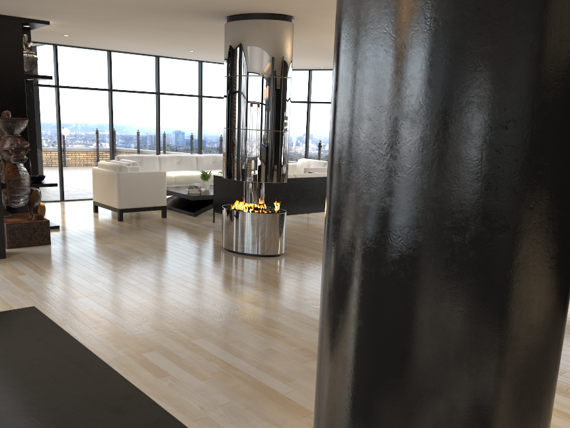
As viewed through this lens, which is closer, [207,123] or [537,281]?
[537,281]

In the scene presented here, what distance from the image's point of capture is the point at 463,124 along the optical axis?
177 centimetres

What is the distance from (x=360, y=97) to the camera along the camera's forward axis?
1.89 m

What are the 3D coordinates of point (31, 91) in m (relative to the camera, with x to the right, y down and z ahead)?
(-3.62, -1.73, 8.50)

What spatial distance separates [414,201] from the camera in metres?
1.83

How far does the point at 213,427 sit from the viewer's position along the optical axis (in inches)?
120

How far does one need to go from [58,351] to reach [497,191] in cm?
132

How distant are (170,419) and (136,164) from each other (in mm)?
10044

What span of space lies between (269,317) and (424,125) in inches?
129

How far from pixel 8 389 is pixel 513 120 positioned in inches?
59.4

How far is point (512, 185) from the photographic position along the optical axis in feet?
5.88

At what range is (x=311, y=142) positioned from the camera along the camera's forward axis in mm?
13458

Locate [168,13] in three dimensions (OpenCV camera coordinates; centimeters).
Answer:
(-132, -227, 684)

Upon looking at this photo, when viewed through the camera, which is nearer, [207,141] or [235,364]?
[235,364]

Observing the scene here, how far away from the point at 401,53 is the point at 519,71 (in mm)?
348

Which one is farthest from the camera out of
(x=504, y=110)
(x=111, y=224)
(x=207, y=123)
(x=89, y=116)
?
(x=207, y=123)

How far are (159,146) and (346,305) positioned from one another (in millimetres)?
10409

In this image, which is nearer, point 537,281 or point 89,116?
point 537,281

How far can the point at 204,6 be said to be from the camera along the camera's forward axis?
6.35 m

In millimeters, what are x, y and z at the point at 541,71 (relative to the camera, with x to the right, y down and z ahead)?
(753, -415, 1746)

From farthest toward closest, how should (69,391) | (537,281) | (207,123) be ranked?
1. (207,123)
2. (537,281)
3. (69,391)

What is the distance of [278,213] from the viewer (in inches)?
273

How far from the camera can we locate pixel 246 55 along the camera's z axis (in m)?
6.68
